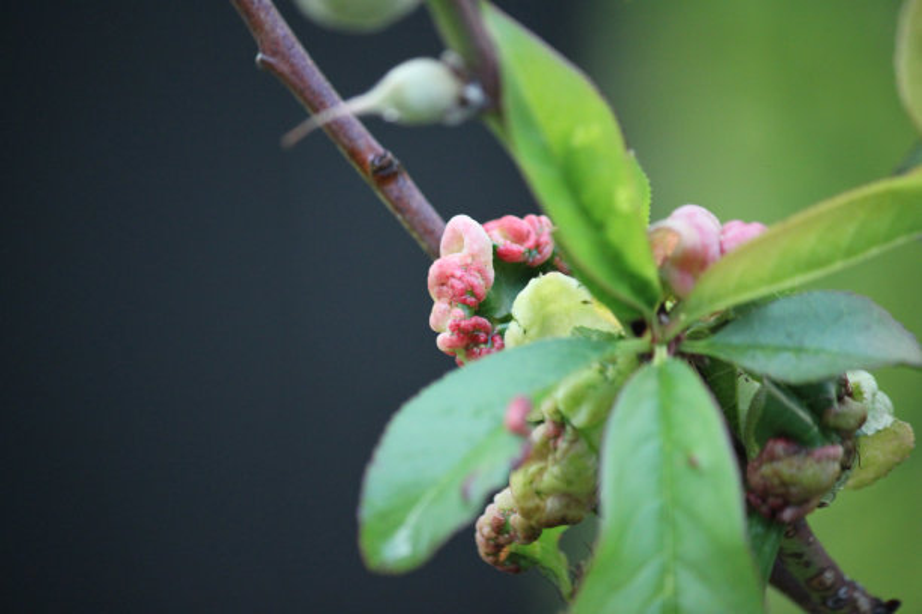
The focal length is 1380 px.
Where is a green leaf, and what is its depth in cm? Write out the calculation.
Location: (577, 169)
Edge pixels: (490, 6), (647, 316)
Size in pixels = sqrt((647 - 490)^2 + (316 - 6)^2) = 347 px
Real size ≈ 5.5 cm
Distance = focal length * real size / size in pixels = 1380 * 5.5 / 347 = 21.9 cm
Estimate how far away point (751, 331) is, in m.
0.229
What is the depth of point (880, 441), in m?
0.258
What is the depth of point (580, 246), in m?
0.222
